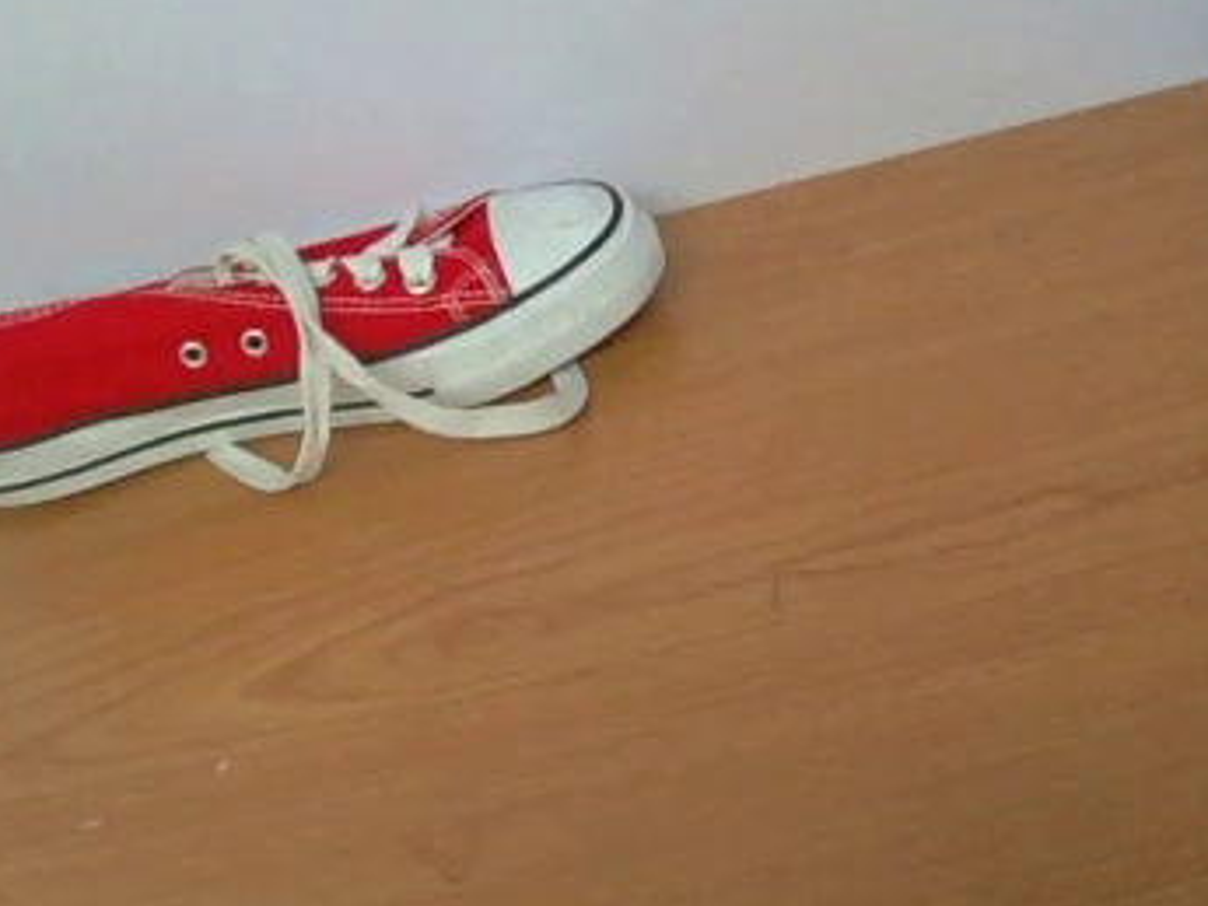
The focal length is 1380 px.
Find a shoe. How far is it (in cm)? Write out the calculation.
Pixel: (418, 320)
Edges: (247, 244), (288, 489)
Size in pixels = sqrt((288 - 247)**2 + (489 - 244)**2) = 248 px
Actual size ~ 7.7 cm
Distance = focal length * actual size / size in pixels = 1380 * 7.7 / 248 = 42.8 cm
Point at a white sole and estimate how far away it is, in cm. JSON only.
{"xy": [558, 320], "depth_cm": 42.4}
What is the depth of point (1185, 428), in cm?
38.0
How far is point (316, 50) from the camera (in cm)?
45.1
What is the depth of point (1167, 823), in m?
0.294
